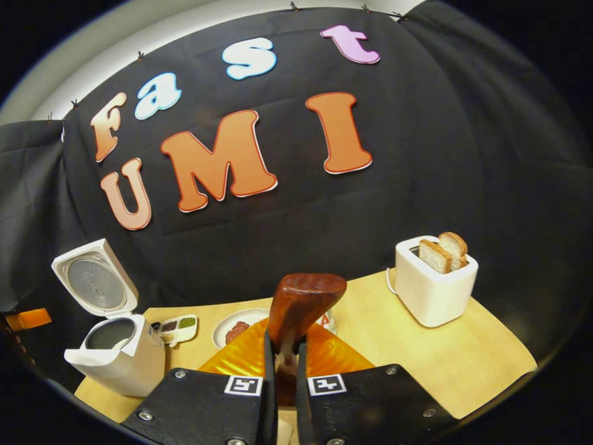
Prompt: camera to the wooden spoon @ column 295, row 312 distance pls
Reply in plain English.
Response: The camera is separated from the wooden spoon @ column 295, row 312 by 85 millimetres.

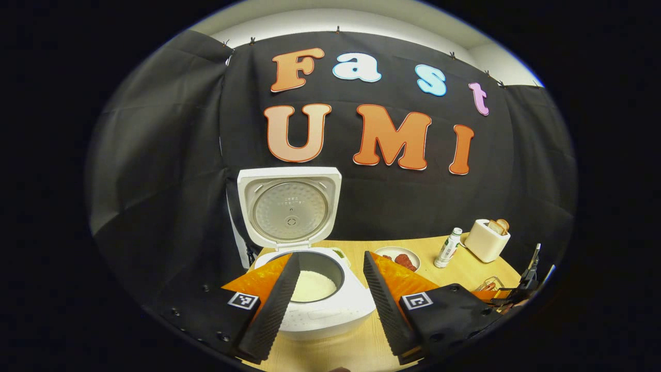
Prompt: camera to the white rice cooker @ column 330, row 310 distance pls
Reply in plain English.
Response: The camera is separated from the white rice cooker @ column 330, row 310 by 237 millimetres.

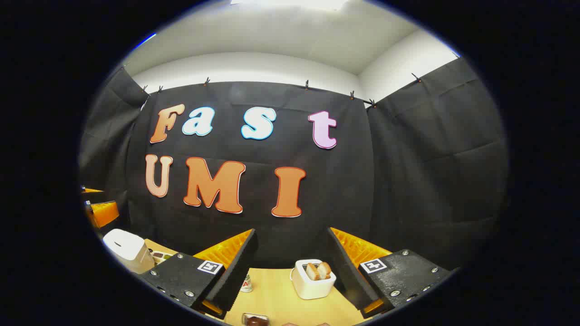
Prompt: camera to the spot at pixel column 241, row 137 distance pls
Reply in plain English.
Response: The camera is separated from the spot at pixel column 241, row 137 by 786 millimetres.

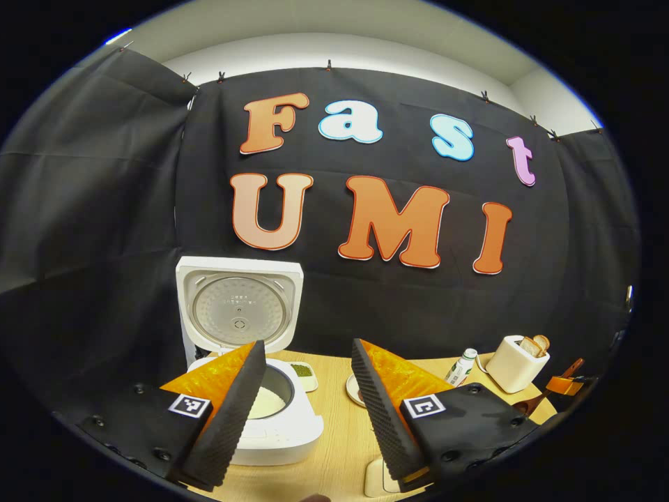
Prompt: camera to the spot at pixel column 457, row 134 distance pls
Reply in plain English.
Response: The camera is separated from the spot at pixel column 457, row 134 by 640 millimetres.

